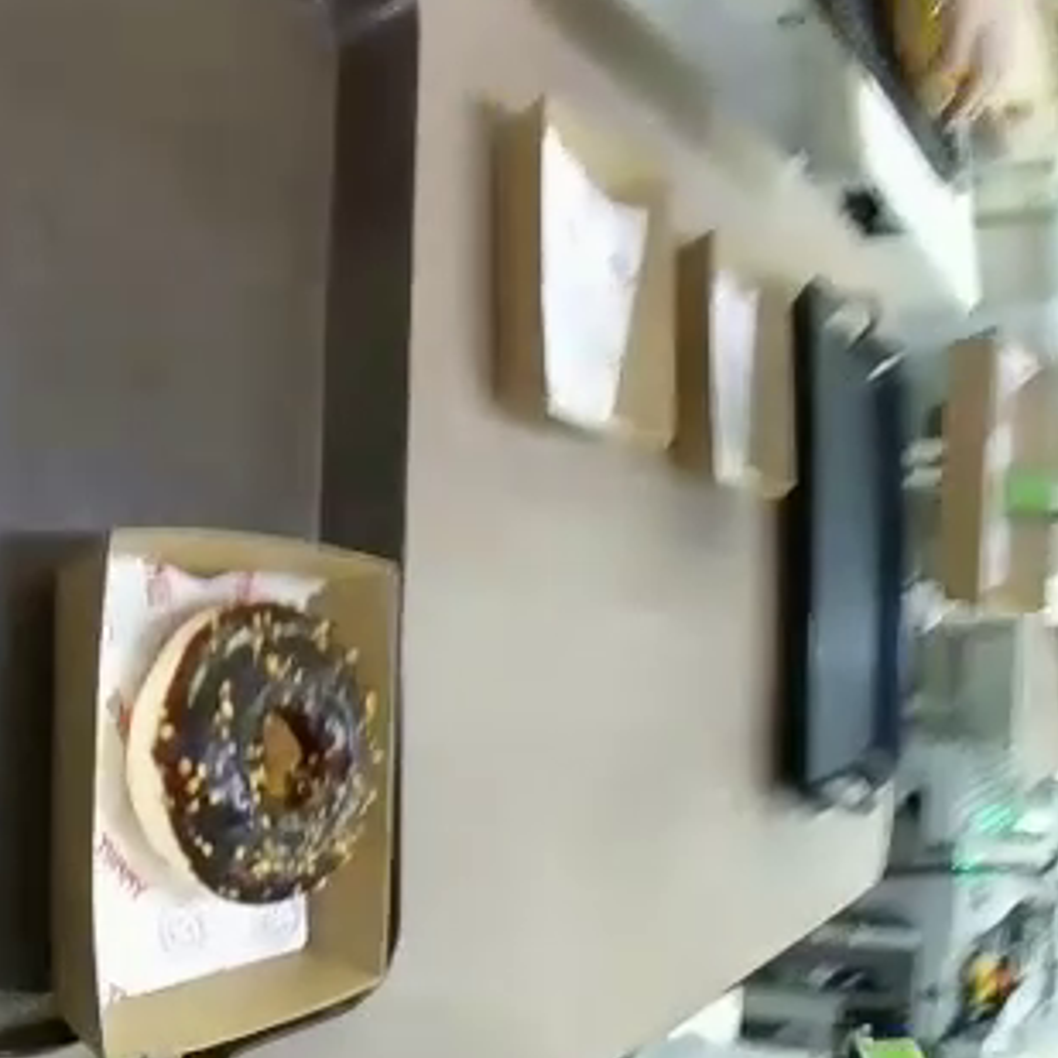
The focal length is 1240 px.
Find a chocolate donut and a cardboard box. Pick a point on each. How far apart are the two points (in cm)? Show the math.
Chocolate donut: at (255, 710), depth ≈ 36.2 cm
Cardboard box: at (224, 1008), depth ≈ 36.6 cm
Difference in the image plane ≈ 9.3 cm
Depth difference = 36.6 - 36.2 = 0.4 cm
Straight-line distance = √(difference in the image plane² + depth difference²) = √(9.3² + 0.4²) = 9.3 cm
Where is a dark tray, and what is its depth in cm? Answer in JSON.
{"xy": [5, 241], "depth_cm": 31.5}
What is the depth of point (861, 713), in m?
1.02
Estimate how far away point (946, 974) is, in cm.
239.0
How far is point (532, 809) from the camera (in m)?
0.57
